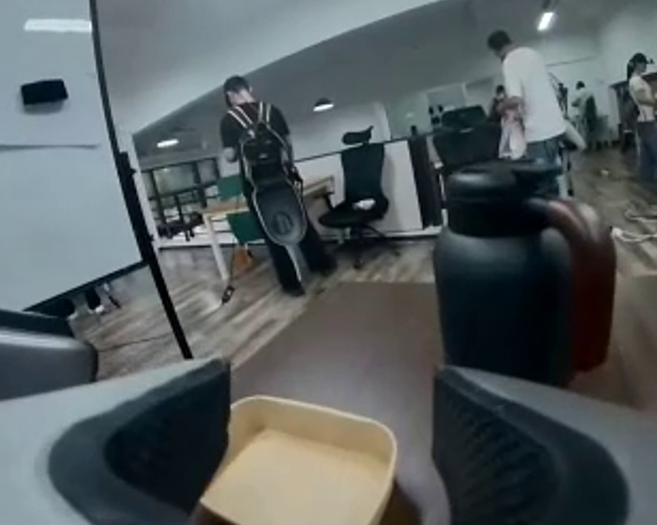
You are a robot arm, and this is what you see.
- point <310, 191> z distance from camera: 2.85 meters
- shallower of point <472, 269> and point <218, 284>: Point <472, 269>
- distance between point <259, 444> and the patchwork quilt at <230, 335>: Patchwork quilt not found
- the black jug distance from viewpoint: 0.21 meters
